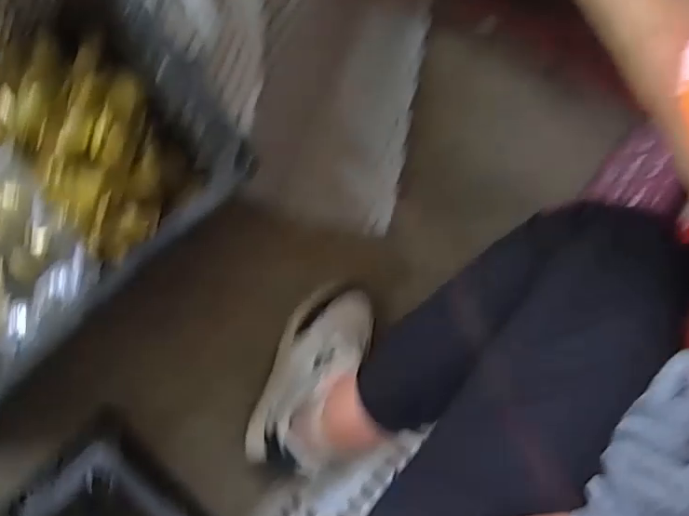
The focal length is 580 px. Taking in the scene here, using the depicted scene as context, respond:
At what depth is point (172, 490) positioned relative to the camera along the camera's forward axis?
64.0 centimetres

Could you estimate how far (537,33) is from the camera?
877mm

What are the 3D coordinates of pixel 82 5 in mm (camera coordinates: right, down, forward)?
(-313, -280, 566)

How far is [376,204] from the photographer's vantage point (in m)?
0.757

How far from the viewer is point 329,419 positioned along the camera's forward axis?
561 millimetres

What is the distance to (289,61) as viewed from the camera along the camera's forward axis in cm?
74.0

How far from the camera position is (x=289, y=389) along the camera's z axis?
2.060ft

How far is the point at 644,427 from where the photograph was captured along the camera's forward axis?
265 millimetres

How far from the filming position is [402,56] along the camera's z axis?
30.99 inches

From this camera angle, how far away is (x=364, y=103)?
30.10 inches
